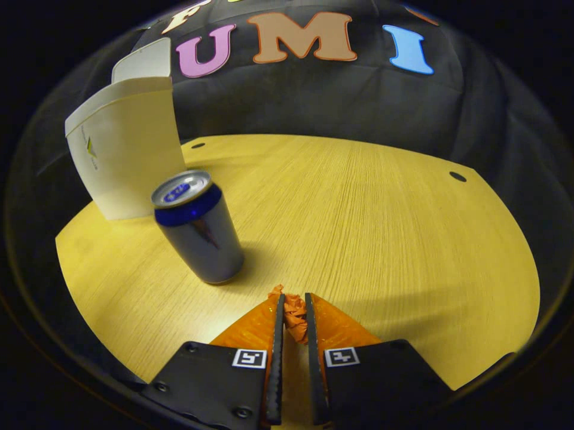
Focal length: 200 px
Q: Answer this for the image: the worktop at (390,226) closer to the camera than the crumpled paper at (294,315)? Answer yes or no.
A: no
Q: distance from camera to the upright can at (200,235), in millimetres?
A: Somewhere near 130 mm.
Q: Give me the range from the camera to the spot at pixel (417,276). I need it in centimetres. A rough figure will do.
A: 17 cm from the camera.
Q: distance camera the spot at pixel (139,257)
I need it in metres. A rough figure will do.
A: 0.21 m.
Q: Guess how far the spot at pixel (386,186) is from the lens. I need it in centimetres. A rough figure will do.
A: That's 33 cm.
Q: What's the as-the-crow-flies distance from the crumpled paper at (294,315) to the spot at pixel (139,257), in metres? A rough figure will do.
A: The distance is about 0.23 m.
